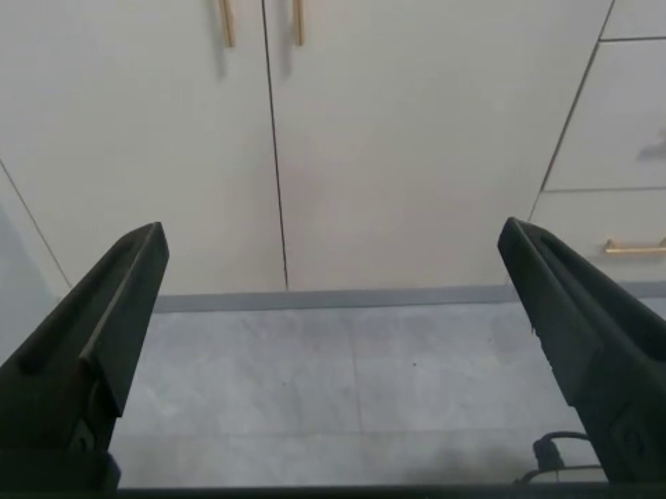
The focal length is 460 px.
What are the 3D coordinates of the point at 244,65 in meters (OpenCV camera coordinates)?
(-0.107, -0.221, 0.537)

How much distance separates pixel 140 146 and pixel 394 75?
1.132 ft

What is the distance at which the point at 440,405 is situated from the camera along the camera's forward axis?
0.767 meters

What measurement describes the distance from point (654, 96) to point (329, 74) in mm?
421

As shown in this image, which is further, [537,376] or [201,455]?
[537,376]

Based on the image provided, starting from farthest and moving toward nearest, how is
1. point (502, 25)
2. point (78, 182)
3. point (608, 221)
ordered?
point (608, 221)
point (78, 182)
point (502, 25)

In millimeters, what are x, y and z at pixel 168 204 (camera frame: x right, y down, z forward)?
(-248, -68, 660)

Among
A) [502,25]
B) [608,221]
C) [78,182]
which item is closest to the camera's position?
[502,25]

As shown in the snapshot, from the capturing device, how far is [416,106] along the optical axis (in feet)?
1.941

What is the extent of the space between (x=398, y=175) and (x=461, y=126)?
10.5cm

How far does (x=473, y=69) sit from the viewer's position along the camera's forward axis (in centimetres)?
56.7

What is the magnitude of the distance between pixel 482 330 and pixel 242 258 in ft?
1.558

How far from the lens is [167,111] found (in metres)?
0.567

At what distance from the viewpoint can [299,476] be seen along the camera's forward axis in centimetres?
67.6

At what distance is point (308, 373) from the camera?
80.2 cm

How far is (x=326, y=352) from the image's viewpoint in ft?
2.732

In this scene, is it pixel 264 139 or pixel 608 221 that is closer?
pixel 264 139

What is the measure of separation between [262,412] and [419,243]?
38.3 cm

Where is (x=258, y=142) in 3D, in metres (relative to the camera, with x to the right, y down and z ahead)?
(-0.102, -0.145, 0.606)

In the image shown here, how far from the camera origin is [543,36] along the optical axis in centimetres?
54.8

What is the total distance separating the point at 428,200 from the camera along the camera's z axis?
0.696 metres

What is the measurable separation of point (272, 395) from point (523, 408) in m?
0.422

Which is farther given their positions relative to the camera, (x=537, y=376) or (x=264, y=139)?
(x=537, y=376)
